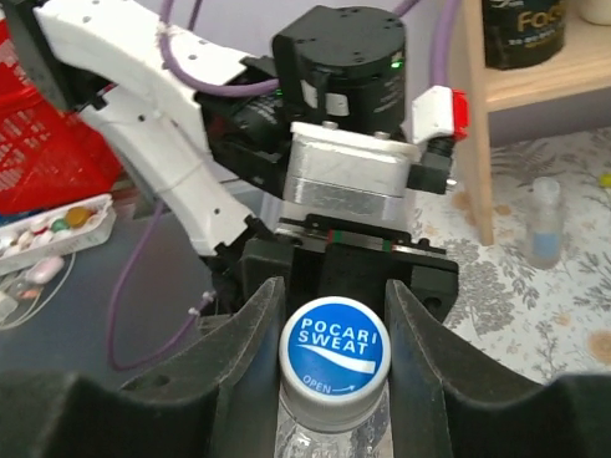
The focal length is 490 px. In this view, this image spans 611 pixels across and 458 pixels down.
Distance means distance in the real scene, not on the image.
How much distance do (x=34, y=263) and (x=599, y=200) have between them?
91.3 centimetres

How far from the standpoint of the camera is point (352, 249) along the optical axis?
0.701ft

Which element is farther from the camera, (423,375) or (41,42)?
(41,42)

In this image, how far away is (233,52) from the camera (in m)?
0.352

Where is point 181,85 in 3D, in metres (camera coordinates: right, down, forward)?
(-0.084, -0.097, 0.336)

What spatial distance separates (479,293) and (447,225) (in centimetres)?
12.4

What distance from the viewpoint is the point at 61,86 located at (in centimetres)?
43.9

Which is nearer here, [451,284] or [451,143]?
[451,143]

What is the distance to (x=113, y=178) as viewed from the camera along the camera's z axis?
96.2cm

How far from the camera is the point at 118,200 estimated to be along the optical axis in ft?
3.199

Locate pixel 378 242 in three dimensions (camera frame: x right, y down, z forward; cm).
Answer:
(3.3, 0.6, 21.8)

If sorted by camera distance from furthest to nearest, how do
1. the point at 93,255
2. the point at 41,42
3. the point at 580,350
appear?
the point at 93,255 > the point at 580,350 > the point at 41,42

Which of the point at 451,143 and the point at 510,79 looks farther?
the point at 510,79

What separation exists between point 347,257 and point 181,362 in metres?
0.137

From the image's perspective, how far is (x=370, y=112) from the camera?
0.241 meters

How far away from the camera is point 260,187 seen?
32.6 cm

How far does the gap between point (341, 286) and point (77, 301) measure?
0.683 meters

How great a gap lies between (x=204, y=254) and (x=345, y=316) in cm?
45.2

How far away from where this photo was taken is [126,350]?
68.5 cm

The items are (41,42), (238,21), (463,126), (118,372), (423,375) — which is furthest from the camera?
(238,21)

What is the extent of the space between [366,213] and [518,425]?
0.446ft

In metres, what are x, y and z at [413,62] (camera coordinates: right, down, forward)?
(0.160, -0.246, 0.711)

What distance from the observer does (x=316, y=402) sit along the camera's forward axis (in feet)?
0.343
